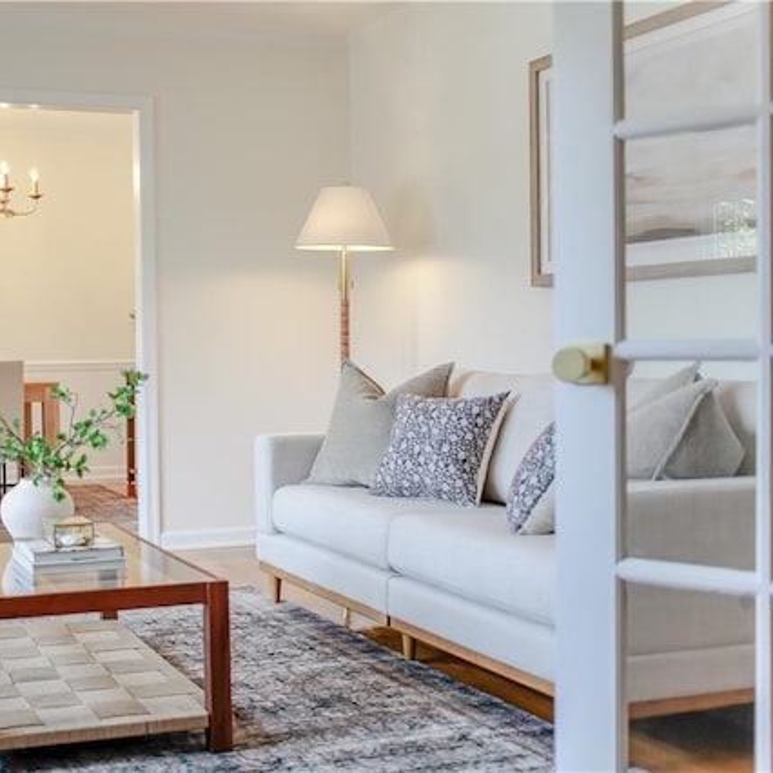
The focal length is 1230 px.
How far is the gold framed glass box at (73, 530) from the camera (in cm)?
314.8
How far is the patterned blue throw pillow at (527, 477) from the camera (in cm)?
322.5
